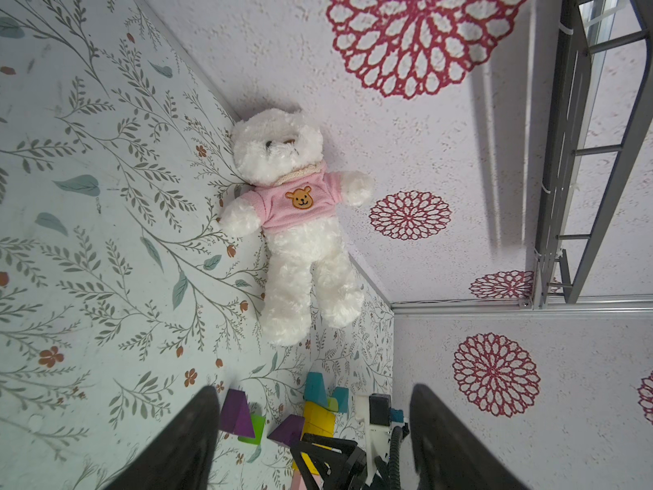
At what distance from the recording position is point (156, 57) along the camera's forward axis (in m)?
0.310

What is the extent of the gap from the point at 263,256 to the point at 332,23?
29.9 cm

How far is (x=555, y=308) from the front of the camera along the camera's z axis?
0.770 m

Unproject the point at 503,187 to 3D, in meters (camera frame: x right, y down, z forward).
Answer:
(0.314, -0.096, 0.496)

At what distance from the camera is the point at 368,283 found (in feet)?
2.485

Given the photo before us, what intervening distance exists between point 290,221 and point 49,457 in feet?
0.978

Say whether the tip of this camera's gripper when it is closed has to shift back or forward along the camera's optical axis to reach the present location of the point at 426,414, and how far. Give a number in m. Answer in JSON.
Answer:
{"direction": "back", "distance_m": 0.017}

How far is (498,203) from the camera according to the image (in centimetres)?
52.9

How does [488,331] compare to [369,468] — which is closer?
[369,468]

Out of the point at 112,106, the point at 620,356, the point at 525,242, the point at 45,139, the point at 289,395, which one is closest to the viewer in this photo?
the point at 45,139

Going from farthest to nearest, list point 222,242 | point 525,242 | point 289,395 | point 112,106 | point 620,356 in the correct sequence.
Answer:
point 620,356 → point 525,242 → point 289,395 → point 222,242 → point 112,106

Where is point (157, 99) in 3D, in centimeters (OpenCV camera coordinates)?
(-19.3, -15.5, 30.4)

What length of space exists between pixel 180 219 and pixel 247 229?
80 millimetres

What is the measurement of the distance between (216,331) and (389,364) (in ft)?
2.055

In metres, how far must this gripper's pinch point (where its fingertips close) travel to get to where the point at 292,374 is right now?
0.379

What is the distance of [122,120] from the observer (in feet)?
0.888

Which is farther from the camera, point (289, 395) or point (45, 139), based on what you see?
point (289, 395)

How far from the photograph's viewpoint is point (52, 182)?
0.218 m

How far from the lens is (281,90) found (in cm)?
39.9

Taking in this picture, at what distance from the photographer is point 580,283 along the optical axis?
462 millimetres

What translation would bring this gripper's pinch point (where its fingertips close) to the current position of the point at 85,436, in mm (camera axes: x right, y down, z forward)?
(-190, 94, 118)

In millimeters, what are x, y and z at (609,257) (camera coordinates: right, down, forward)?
(592, 25, 592)

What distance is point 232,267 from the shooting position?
36.6 cm

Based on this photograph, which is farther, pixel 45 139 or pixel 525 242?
pixel 525 242

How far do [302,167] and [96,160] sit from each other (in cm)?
22.2

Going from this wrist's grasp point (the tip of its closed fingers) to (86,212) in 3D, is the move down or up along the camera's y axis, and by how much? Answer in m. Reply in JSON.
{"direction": "up", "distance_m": 0.077}

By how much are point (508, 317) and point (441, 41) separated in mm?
767
